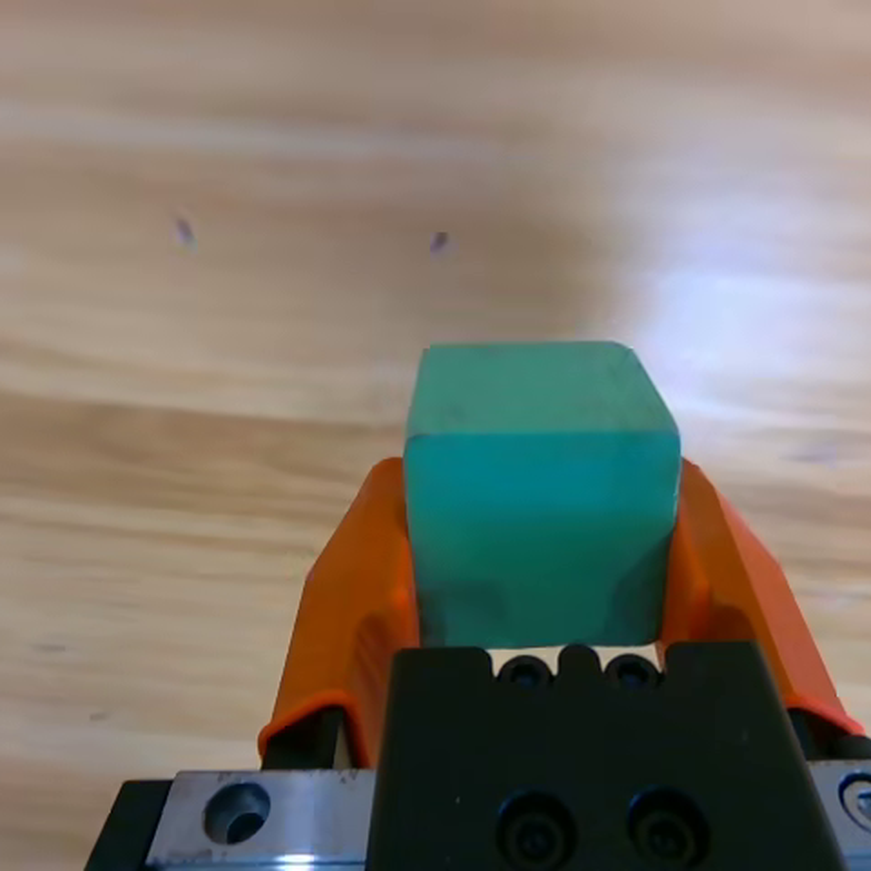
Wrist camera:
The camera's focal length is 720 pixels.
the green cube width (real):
1.6 inches
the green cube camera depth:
4.2 inches
